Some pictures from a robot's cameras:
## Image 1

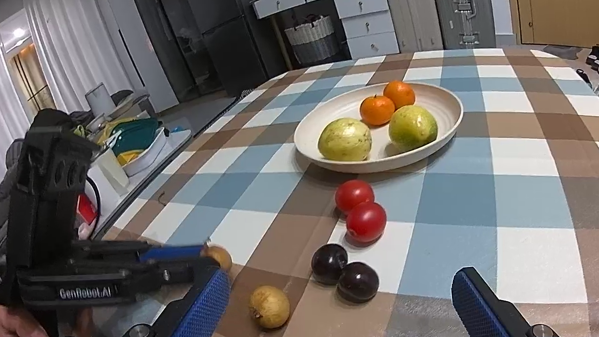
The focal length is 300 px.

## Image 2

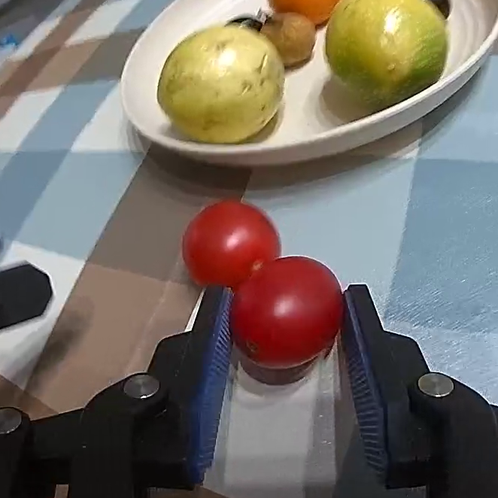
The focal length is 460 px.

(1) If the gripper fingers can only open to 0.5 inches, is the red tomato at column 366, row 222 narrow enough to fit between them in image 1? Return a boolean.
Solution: False
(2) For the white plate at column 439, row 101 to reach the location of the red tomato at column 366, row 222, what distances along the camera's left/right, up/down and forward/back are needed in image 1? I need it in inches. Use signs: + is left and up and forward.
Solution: (4.2, -5.4, -5.5)
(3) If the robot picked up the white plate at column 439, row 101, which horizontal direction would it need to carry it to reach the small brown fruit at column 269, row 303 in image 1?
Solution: left
